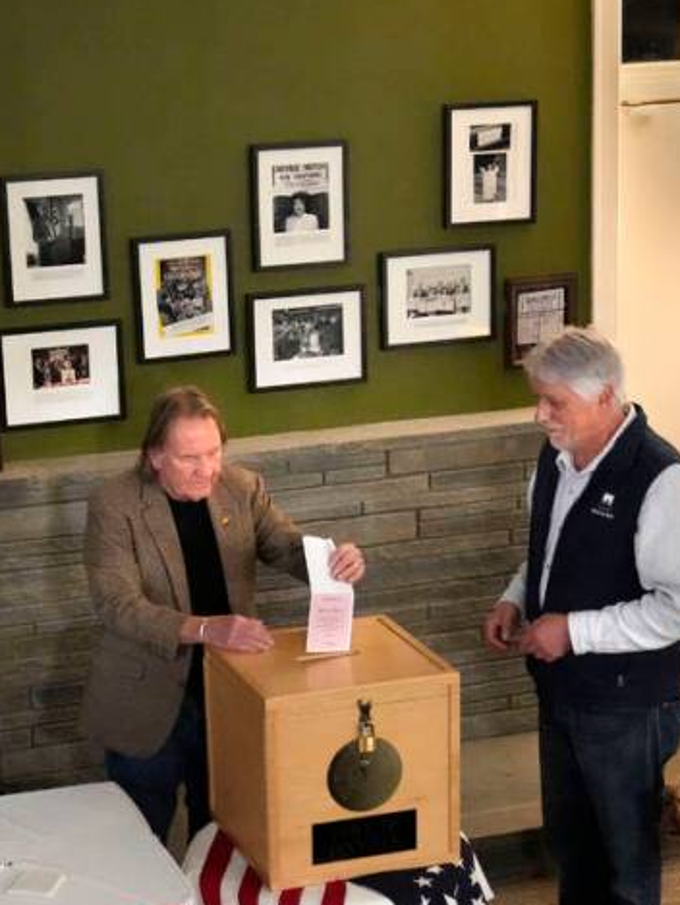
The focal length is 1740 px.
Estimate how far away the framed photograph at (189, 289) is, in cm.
482.8
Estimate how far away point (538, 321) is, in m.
5.133
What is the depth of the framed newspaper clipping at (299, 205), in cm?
486.3
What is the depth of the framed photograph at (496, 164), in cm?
498.8
